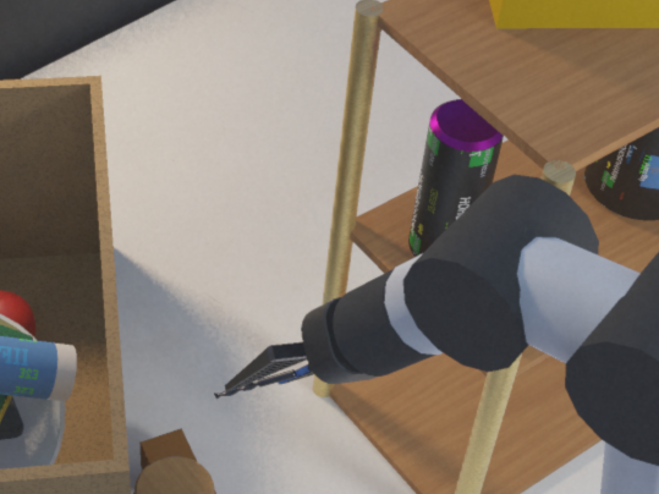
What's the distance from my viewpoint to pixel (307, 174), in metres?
Approximately 1.41 m.
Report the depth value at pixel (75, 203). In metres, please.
Looks like 1.26 m.
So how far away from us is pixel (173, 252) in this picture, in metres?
I'd estimate 1.32 m.
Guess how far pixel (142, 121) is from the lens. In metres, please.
1.44 m from the camera.
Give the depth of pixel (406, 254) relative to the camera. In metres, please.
That's 1.05 m.
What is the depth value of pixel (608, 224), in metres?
Looks like 1.09 m.
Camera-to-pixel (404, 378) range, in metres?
1.23 m, roughly.
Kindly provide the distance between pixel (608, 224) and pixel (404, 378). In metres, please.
The distance is about 0.25 m.
